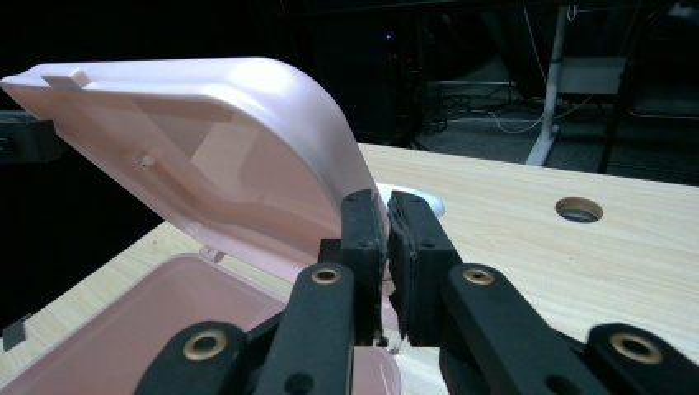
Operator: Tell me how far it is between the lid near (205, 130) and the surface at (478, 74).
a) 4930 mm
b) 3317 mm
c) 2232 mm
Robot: c)
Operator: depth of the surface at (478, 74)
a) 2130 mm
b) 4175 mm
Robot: a)
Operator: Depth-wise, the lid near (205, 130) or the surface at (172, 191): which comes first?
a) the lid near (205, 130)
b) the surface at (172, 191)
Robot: a)
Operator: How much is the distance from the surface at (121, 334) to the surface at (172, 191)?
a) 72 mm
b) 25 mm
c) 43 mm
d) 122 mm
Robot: d)
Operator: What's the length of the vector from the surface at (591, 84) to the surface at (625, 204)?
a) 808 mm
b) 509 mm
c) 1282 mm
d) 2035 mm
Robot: c)
